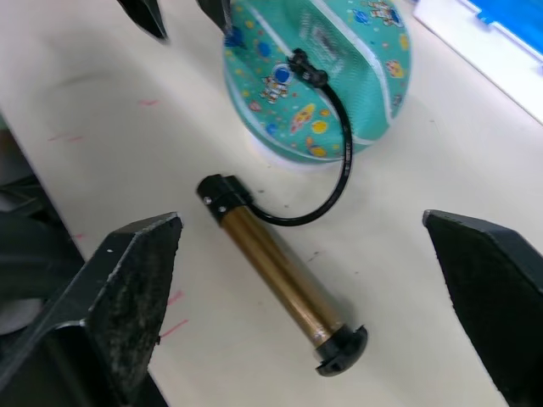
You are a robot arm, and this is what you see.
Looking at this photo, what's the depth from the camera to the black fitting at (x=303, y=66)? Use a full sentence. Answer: The distance from the camera to the black fitting at (x=303, y=66) is 26.0 centimetres.
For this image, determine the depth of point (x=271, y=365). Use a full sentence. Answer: Looking through the camera, point (x=271, y=365) is about 24.2 centimetres away.
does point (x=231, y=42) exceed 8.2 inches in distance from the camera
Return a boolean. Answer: True
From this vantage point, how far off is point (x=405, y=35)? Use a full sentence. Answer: Along the camera's viewing axis, point (x=405, y=35) is 26.1 centimetres out.
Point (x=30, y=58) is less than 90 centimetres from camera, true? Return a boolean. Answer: True
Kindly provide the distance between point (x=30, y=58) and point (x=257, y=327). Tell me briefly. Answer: Straight-line distance, point (x=30, y=58) to point (x=257, y=327): 39.1 centimetres.
